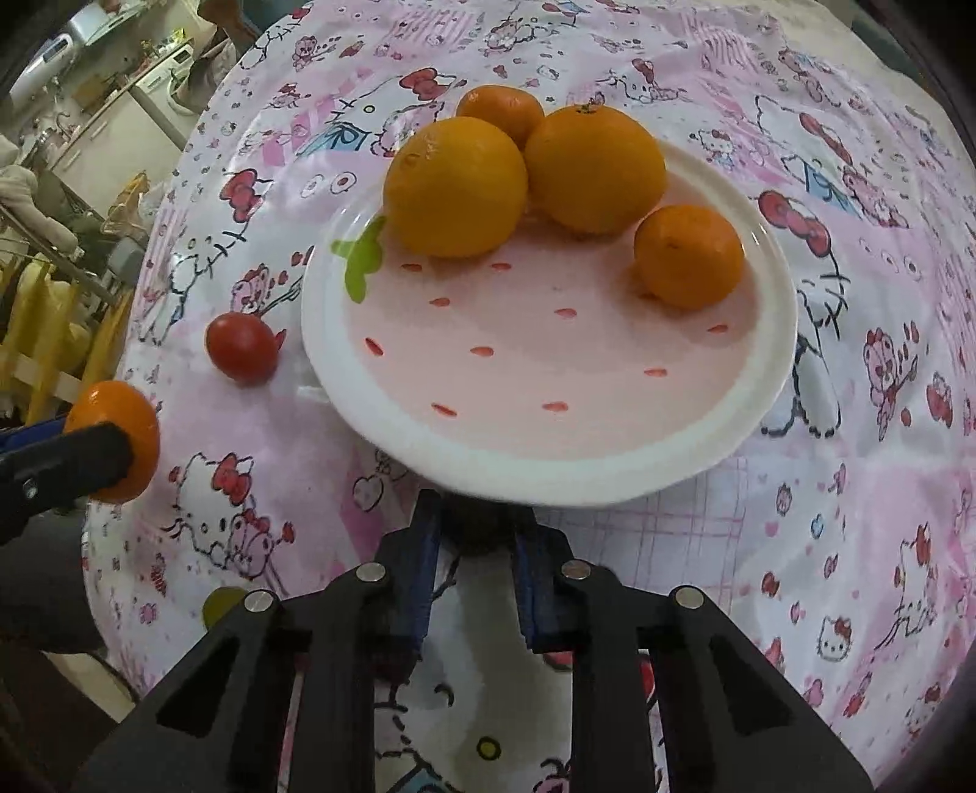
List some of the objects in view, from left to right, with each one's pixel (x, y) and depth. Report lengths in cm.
red tomato: [242, 346], 14.1 cm
white and pink plate: [534, 369], 13.5 cm

